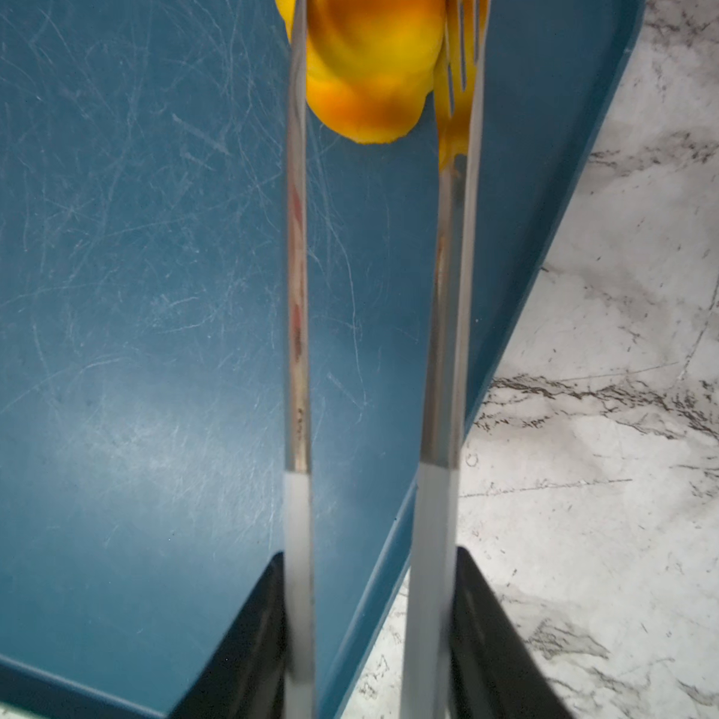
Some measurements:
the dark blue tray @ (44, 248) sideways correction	Left: 13.5 cm
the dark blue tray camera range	16.6 cm
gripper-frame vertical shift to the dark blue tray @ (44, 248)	Up: 4.8 cm
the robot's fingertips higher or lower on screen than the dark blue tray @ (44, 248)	Lower
